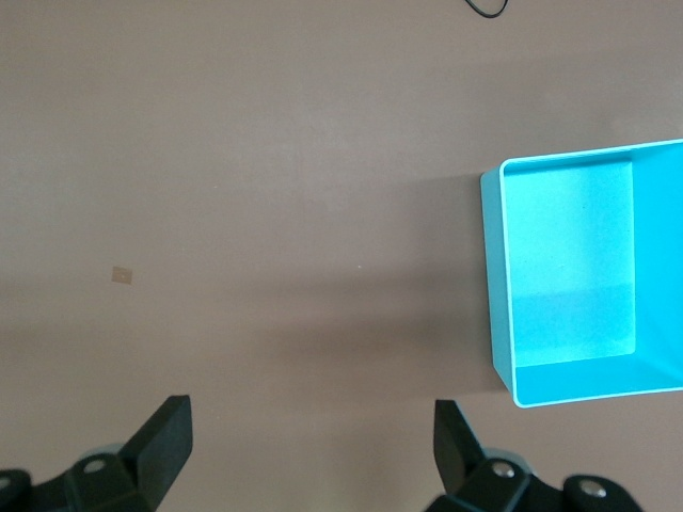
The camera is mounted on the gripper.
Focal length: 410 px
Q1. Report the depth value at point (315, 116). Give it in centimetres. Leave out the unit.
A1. 58.6

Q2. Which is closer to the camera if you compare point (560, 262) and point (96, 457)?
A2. point (96, 457)

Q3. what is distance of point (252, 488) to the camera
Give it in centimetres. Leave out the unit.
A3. 65.7

